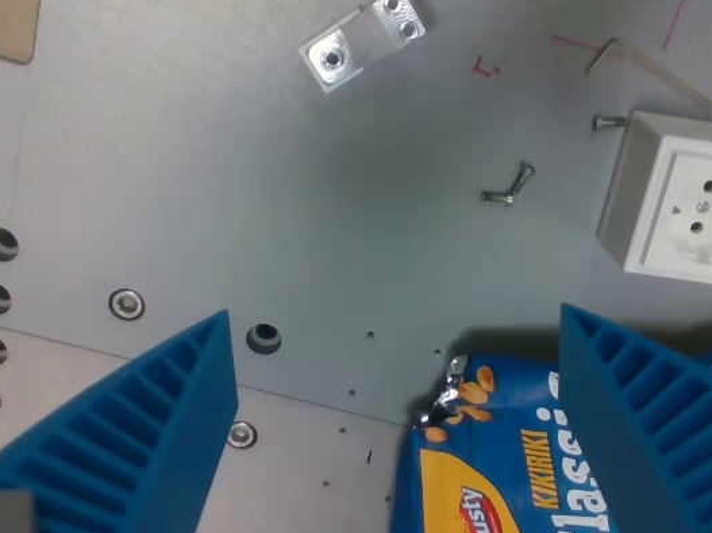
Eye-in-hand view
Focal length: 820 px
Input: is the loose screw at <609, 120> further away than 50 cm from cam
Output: no
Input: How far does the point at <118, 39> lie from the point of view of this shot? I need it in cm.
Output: roughly 36.8 cm
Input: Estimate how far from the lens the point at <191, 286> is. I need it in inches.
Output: roughly 16.4 in
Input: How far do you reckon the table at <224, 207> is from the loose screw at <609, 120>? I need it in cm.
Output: roughly 18.5 cm
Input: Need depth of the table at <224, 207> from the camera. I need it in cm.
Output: roughly 39.8 cm
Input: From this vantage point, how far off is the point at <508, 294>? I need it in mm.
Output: roughly 412 mm
